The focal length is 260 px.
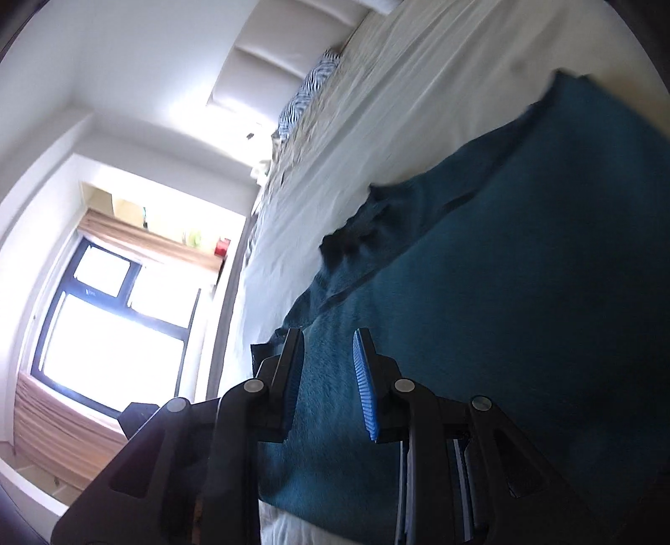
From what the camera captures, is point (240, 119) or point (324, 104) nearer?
point (324, 104)

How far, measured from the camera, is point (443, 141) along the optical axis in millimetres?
191

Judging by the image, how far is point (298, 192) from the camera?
57.6cm

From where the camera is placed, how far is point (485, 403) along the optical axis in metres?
0.063

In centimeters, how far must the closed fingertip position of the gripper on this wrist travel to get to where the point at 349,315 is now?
10.7

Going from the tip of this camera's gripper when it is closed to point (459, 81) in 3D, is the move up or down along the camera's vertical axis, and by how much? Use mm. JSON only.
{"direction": "up", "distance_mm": 227}

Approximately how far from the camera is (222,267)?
246.3 centimetres

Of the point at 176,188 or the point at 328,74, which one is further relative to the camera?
the point at 176,188

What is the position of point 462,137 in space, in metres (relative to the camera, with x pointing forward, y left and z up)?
(0.171, -0.110, 0.109)

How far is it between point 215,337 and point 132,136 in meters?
1.952

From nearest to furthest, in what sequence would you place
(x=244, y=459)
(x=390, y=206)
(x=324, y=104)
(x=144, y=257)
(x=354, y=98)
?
(x=244, y=459), (x=390, y=206), (x=354, y=98), (x=324, y=104), (x=144, y=257)

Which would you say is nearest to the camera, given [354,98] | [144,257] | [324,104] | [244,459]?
[244,459]

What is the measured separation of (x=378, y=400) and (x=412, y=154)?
0.228 meters

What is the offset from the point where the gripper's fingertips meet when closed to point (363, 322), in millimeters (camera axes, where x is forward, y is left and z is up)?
(84, -29, -6)

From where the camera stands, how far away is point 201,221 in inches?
81.17

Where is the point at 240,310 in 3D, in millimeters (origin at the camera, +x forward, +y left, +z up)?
(685, 239, -106)

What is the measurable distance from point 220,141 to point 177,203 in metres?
0.623

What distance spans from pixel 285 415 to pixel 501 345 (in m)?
0.109

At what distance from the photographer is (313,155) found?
0.596 meters

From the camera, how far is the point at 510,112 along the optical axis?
0.419ft

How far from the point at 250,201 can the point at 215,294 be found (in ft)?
3.044

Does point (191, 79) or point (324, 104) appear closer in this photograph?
point (324, 104)

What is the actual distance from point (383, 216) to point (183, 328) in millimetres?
2570

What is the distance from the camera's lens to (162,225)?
2.174 metres

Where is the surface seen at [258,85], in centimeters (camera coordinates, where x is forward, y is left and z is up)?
(127.1, 42.8, 115.2)

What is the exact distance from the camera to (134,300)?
2.050m

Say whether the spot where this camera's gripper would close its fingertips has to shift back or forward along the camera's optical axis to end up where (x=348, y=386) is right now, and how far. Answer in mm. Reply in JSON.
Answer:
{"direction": "forward", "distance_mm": 69}
